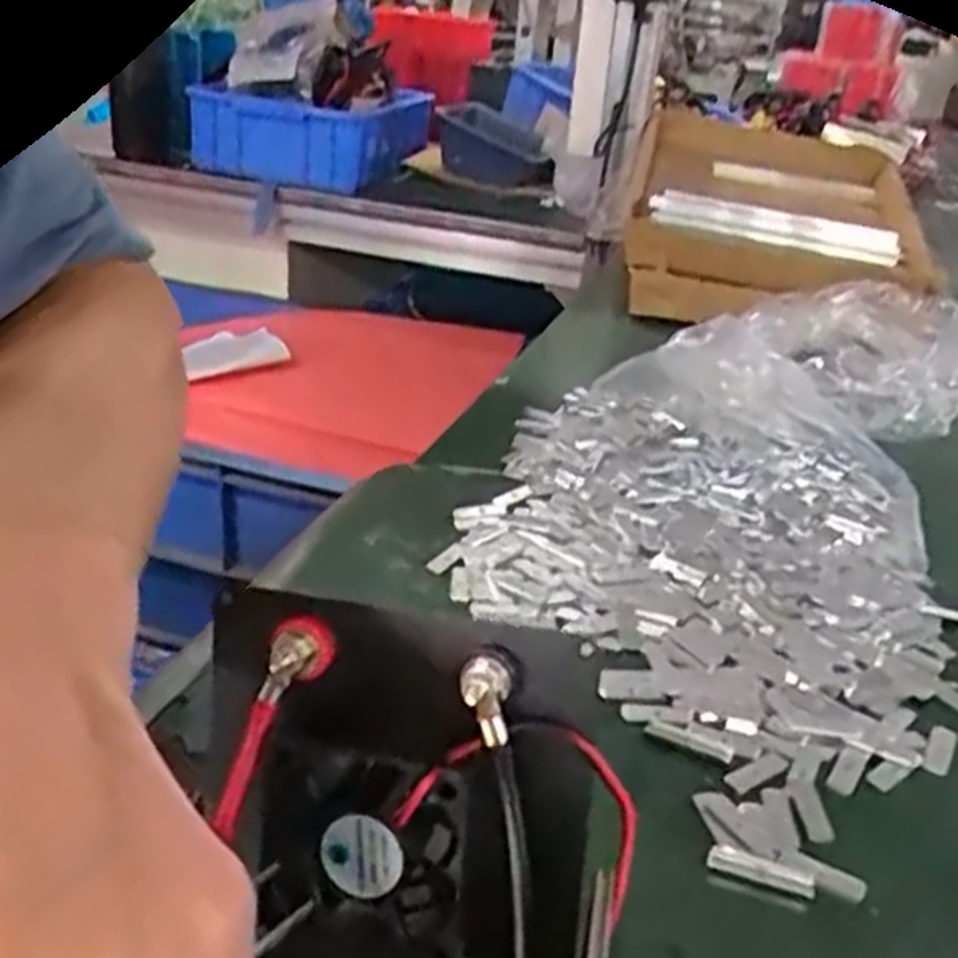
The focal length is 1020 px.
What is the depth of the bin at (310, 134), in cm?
111.5
